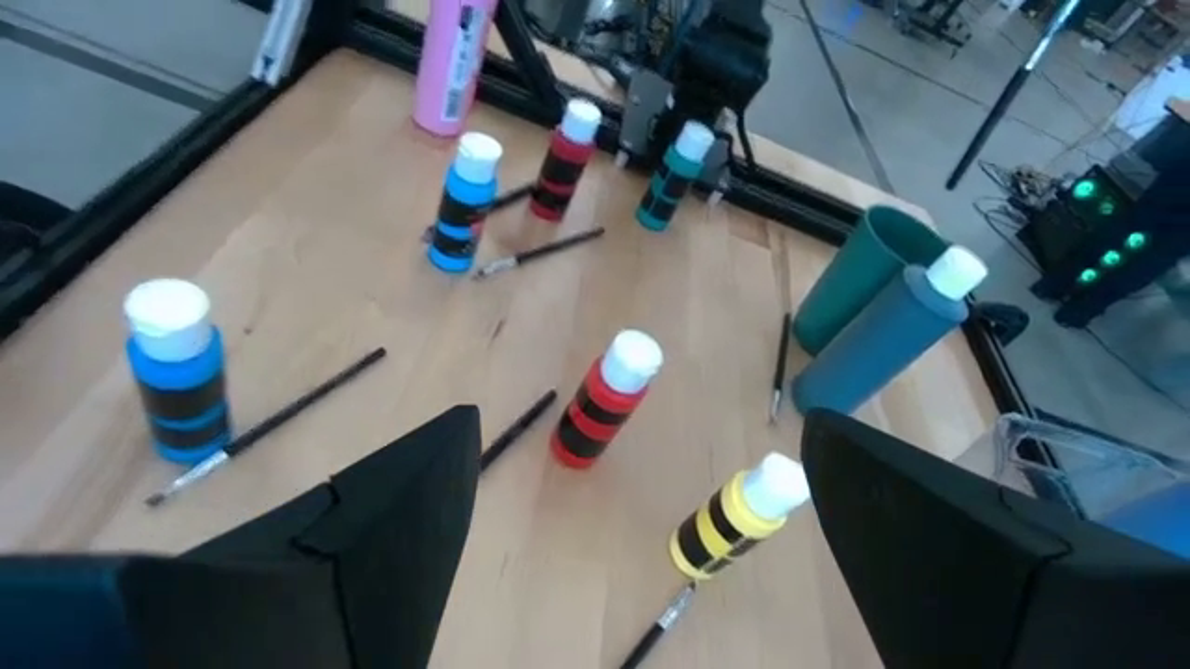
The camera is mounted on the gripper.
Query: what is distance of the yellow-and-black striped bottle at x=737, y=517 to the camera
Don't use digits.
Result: Thirty-one centimetres.
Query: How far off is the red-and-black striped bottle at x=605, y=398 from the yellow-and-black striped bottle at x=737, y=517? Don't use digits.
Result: Nine centimetres.
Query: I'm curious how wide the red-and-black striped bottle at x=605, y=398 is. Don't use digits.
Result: Three centimetres.
